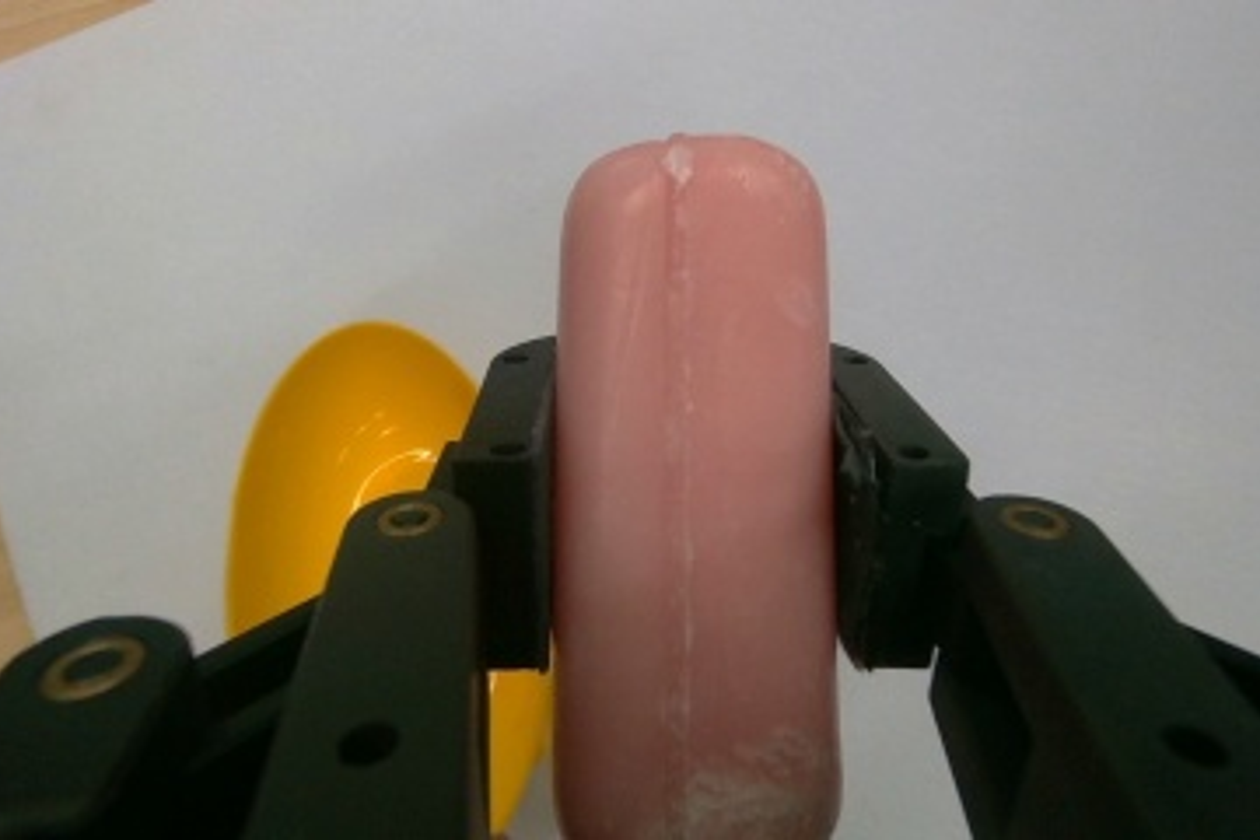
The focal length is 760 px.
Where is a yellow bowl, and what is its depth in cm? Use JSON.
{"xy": [369, 404], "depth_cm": 19.7}
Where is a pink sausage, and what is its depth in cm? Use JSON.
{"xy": [694, 600], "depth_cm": 7.6}
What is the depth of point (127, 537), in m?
0.226
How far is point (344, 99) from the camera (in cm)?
27.3
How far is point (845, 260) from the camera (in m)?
0.257
